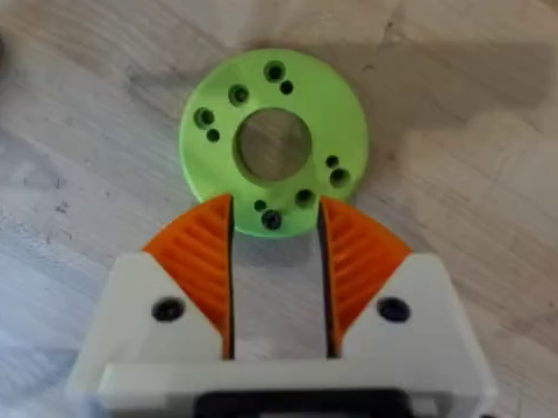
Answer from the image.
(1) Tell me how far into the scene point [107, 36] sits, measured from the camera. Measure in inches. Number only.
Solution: 8.1
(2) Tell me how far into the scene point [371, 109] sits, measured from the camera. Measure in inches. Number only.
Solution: 8.5
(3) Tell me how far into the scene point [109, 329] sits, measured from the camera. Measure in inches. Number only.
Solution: 5.4
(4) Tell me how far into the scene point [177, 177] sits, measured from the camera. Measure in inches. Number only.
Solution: 8.8
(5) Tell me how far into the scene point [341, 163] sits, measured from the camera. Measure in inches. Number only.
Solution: 8.0
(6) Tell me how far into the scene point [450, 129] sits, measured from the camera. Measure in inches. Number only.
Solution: 8.6
